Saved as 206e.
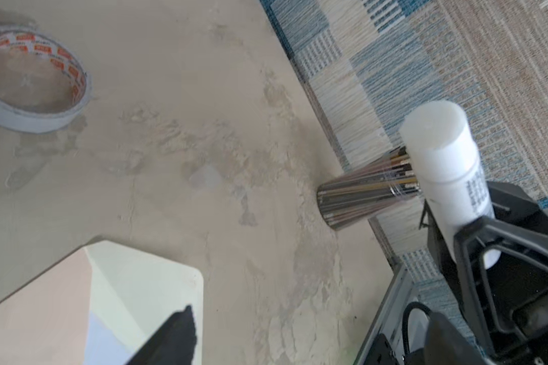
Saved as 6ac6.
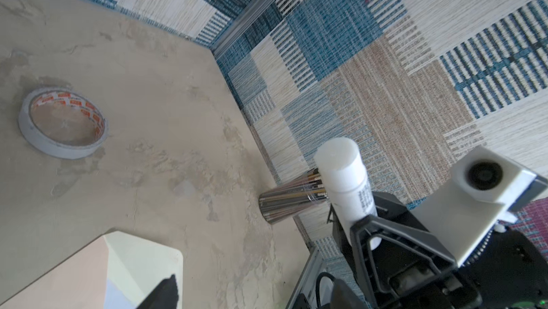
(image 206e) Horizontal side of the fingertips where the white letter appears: left
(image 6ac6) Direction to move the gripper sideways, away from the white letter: right.
